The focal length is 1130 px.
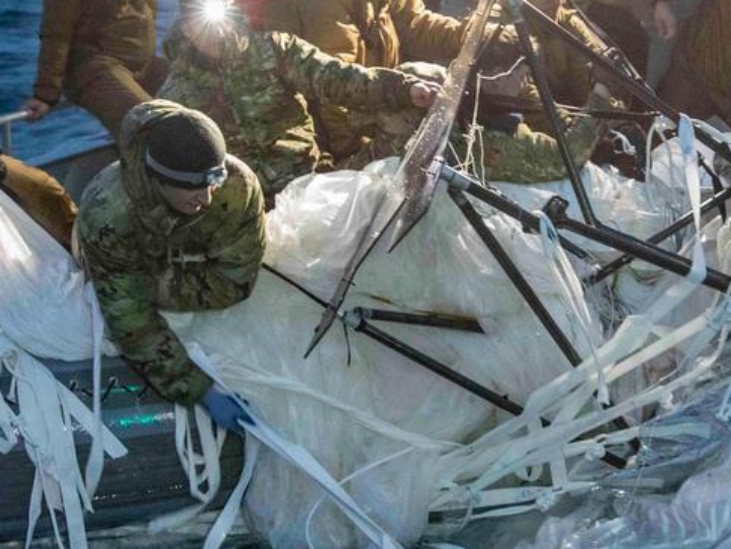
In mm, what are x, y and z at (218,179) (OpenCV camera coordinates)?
(-460, -298, 3568)

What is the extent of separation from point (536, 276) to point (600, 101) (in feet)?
5.40

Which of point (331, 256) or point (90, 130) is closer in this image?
point (331, 256)

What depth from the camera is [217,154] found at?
3536mm

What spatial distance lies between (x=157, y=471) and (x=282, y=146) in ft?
4.71

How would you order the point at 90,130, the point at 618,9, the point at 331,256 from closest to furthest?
1. the point at 331,256
2. the point at 618,9
3. the point at 90,130

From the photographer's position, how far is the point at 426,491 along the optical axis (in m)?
4.02

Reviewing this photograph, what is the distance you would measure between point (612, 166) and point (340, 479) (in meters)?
2.19

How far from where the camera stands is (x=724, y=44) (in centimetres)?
624

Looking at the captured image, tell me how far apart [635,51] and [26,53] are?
2003cm

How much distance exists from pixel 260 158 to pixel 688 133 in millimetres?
1777

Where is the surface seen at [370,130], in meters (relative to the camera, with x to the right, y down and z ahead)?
(0.03, -0.68, 5.34)

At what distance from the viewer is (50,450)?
13.1ft

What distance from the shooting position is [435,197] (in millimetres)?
4059

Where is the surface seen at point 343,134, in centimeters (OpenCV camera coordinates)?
(-10, -66, 530)

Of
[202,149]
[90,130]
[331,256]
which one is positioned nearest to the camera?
[202,149]

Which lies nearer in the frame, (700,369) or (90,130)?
(700,369)

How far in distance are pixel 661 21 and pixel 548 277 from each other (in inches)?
107

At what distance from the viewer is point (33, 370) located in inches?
159

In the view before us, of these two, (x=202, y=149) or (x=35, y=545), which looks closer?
(x=202, y=149)

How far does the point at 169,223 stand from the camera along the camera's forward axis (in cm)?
384

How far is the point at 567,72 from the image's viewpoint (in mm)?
5487

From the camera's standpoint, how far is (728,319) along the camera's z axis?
146 inches
